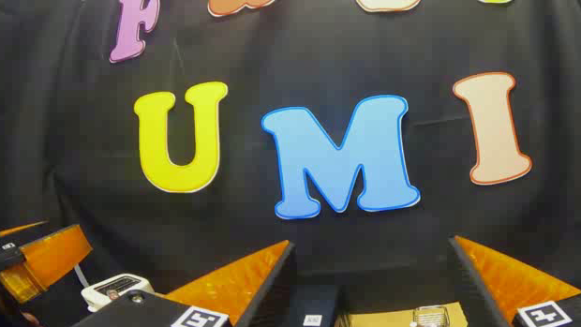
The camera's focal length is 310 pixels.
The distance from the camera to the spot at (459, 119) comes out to 575 mm.
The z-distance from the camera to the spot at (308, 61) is 658 mm.
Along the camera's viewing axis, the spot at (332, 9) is 629 mm out.
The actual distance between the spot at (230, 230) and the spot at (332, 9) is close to 680 mm.
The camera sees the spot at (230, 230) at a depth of 773 mm.
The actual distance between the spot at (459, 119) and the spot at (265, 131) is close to 448 mm.
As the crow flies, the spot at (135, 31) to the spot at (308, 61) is 611 mm.
